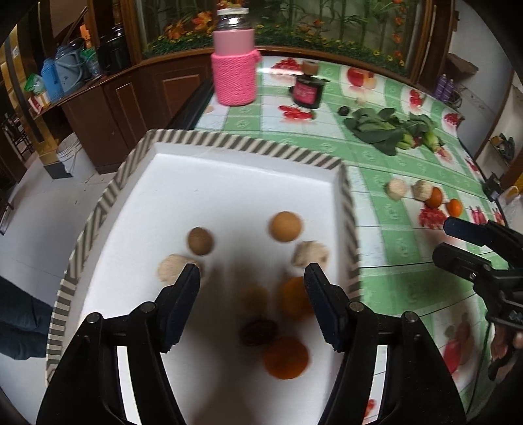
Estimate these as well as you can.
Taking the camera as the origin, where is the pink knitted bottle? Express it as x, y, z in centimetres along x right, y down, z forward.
[-2.9, -23.3, 26.9]
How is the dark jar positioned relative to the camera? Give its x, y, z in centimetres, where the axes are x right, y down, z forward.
[10.0, -22.0, 30.9]
